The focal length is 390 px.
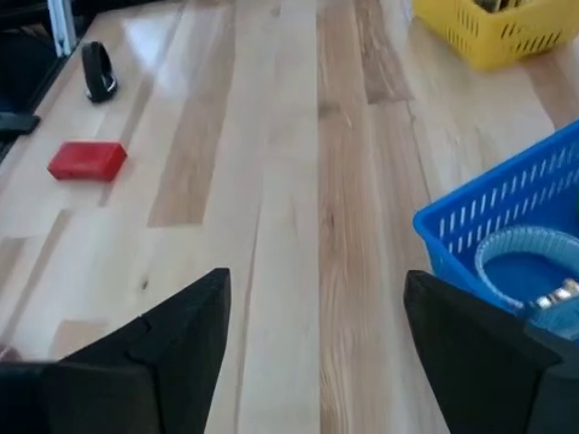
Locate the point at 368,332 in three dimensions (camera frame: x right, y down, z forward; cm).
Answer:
(4.5, 6.6, 22.5)

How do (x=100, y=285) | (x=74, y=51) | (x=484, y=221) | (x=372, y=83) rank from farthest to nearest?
(x=74, y=51) > (x=372, y=83) > (x=100, y=285) > (x=484, y=221)

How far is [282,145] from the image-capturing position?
331mm

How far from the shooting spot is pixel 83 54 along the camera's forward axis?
42.3cm

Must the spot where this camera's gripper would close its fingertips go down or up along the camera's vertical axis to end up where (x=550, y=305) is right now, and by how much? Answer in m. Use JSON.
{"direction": "down", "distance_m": 0.021}

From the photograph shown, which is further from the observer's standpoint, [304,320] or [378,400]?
[304,320]

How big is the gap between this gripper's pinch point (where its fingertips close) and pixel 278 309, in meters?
0.139

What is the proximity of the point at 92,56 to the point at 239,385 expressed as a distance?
0.387m

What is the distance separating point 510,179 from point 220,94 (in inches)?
10.96

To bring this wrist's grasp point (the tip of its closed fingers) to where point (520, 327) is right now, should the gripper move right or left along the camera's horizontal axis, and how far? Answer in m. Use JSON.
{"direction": "right", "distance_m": 0.034}

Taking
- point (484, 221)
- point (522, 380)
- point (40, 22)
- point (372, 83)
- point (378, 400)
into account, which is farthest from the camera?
point (40, 22)

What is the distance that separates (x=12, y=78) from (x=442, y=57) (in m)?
1.148

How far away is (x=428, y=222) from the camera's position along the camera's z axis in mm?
199

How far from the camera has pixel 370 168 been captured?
29.8 centimetres

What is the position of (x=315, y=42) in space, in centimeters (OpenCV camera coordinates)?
(2.8, -18.5, 41.8)

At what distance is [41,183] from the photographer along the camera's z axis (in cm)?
35.7

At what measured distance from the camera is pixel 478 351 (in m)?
0.073

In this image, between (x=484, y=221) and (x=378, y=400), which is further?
(x=484, y=221)

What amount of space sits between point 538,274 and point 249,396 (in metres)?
0.178

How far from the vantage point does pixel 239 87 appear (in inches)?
15.44

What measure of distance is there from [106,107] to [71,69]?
4.80 inches

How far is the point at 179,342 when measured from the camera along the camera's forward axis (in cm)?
6.7

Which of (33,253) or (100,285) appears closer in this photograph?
(100,285)

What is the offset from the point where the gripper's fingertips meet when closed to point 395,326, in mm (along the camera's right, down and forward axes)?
(52, 43, 115)

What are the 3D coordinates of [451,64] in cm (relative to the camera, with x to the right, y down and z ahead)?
(14.6, -13.7, 35.5)

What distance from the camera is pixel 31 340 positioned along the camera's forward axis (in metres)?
0.258

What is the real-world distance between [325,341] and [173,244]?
0.134 meters
